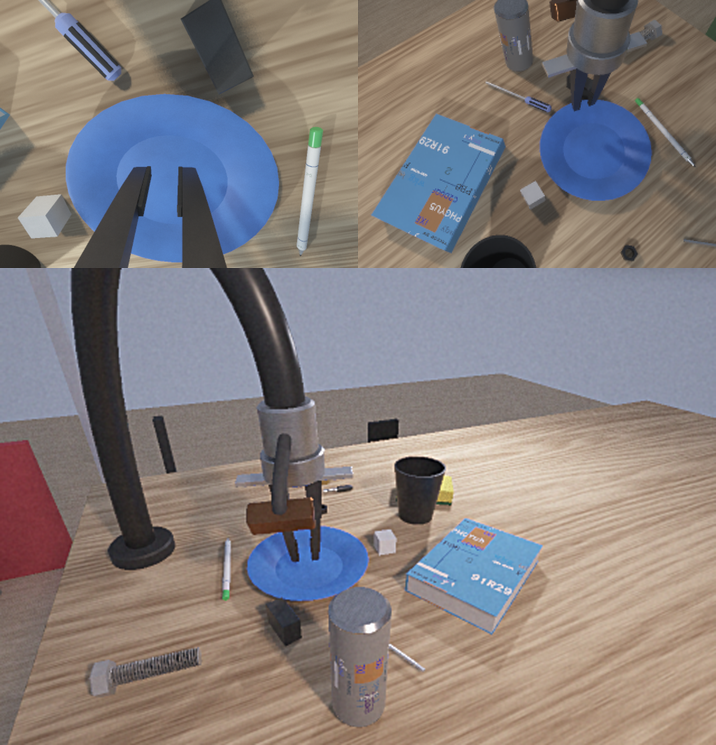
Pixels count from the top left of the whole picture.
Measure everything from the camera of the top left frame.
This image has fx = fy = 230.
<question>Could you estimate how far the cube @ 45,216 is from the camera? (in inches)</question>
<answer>7.7 inches</answer>
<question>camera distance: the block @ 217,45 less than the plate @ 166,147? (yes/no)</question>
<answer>yes</answer>
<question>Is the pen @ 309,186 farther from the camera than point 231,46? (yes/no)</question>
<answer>yes</answer>
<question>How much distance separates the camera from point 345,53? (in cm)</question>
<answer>14.7 centimetres</answer>
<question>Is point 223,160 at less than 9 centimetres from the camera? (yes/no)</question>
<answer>no</answer>
